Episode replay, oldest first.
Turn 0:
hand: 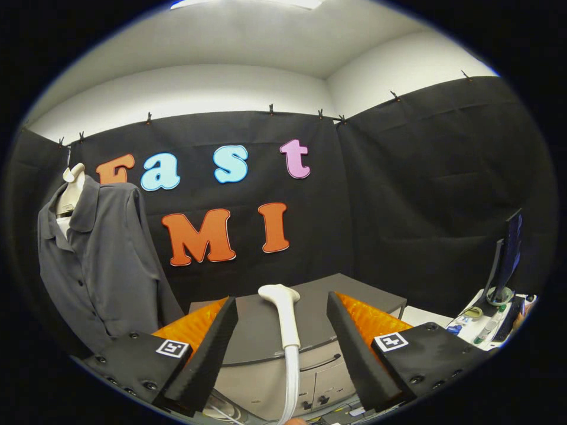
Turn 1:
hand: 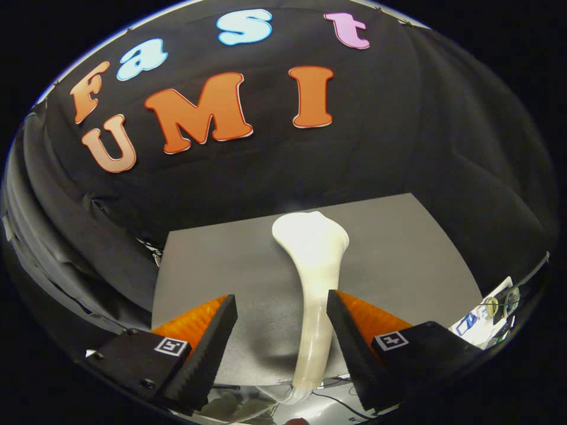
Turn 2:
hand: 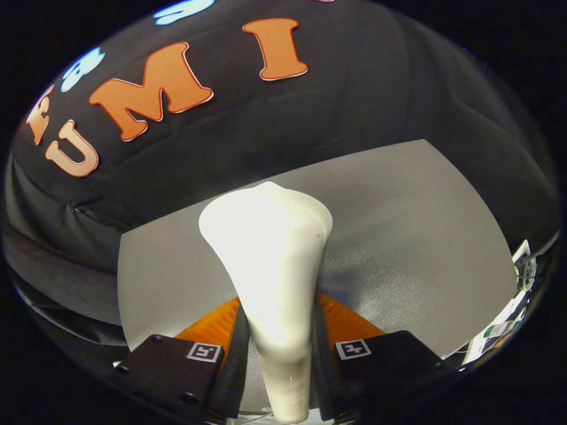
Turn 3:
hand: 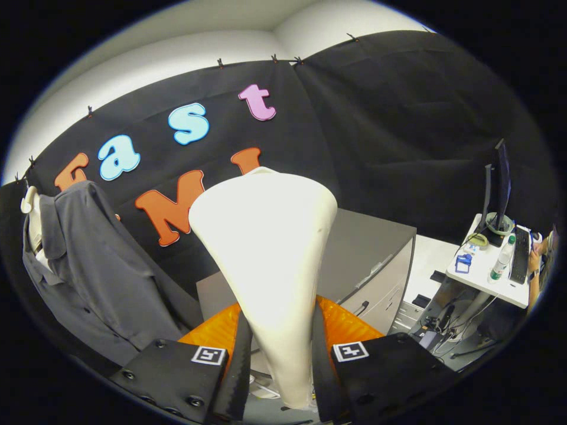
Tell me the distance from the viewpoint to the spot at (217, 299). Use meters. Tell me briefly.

It's roughly 0.439 m from the lens.

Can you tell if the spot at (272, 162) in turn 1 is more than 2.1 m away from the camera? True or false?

false

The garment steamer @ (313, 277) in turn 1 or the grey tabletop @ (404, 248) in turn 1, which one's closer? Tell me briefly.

The garment steamer is nearer.

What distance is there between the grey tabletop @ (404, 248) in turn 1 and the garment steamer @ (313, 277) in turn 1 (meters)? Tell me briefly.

0.180 m

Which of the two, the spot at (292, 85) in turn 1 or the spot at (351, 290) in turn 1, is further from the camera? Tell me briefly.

My answer is the spot at (292, 85) in turn 1.

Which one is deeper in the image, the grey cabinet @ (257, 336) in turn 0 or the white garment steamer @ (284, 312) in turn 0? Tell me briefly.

My answer is the white garment steamer.

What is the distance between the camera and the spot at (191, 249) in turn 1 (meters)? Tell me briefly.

0.346 m or so.

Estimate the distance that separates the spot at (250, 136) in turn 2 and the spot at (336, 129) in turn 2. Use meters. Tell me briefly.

I get 0.368 m.

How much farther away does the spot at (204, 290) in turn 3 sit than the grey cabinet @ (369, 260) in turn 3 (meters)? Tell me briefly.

About 0.117 m.

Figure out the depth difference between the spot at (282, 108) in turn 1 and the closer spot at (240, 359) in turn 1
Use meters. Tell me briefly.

Around 0.498 m, I think.

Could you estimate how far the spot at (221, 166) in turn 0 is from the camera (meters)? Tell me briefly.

About 1.094 m from the camera.

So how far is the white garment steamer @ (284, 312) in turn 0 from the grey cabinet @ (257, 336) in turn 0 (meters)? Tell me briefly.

Roughly 0.095 m.

